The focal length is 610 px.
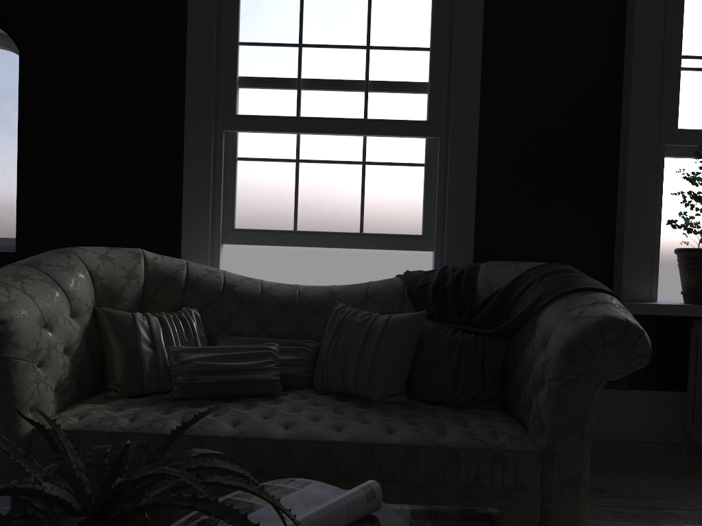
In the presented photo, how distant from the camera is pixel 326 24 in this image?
151 inches

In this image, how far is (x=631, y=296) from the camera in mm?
3802

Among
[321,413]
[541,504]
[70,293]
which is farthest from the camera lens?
[70,293]

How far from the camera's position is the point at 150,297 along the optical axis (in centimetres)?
321

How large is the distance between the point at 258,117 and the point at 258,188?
17.6 inches

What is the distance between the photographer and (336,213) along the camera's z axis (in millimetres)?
3926

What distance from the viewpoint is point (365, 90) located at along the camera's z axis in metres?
3.83

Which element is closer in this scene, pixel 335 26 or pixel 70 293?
pixel 70 293

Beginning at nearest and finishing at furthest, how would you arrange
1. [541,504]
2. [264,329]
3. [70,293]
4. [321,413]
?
[541,504], [321,413], [70,293], [264,329]

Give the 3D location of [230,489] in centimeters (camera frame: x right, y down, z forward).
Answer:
(-47, 82, 234)

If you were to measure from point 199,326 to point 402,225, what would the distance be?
148 centimetres

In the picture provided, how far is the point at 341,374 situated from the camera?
2.93 metres

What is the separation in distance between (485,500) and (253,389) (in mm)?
1140

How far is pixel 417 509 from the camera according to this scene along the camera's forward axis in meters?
1.37

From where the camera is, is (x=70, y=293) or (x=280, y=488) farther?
(x=70, y=293)

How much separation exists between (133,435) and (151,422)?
0.09 meters

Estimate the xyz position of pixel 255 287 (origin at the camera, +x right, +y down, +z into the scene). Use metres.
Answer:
(-0.53, 0.07, 3.38)

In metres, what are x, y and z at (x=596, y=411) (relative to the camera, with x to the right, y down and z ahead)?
(1.60, 0.88, 3.95)

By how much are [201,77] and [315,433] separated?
247 cm

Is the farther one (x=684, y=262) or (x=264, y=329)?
(x=684, y=262)

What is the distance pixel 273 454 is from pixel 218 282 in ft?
4.20

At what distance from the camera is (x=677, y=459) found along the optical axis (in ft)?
11.8

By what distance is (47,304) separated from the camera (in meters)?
2.65
